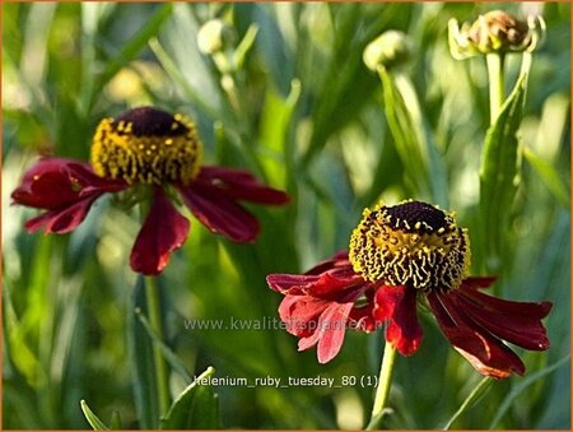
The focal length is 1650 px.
1. Width of the narrow leaf at (501, 172) please. Answer in mm. Answer in a sentence.
That'd be about 7 mm.
2. Jaw opening for the drooping red petal at (61, 184) (mm)? Tell me briefly.
Approximately 9 mm.
3. What would a ruler say the yellow pollen ring at (410, 250) is, lengthwise (mm)? Tell me briefly.
About 19 mm.
4. Between the flower bud at (494, 35) and the red flower at (400, 291), what's the distance (mm)? Tell me briefly.
Around 53 mm, point to point.
5. how long is the thing, the red flower at (400, 291)
Answer in mm. Tell me briefly.
44 mm end to end.
